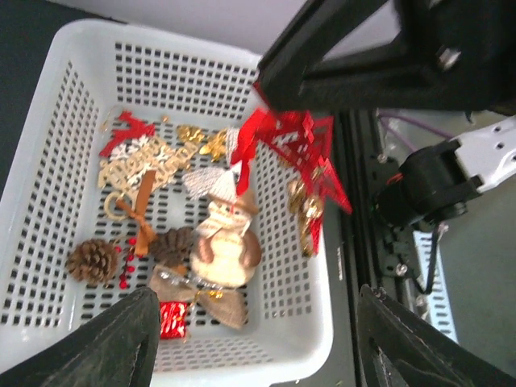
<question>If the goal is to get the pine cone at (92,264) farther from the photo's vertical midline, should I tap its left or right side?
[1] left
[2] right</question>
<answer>2</answer>
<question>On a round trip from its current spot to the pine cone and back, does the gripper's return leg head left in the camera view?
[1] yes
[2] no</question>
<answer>2</answer>
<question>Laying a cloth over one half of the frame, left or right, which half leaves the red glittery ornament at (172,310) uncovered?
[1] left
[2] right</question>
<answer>2</answer>
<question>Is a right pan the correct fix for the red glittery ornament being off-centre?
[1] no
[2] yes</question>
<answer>1</answer>
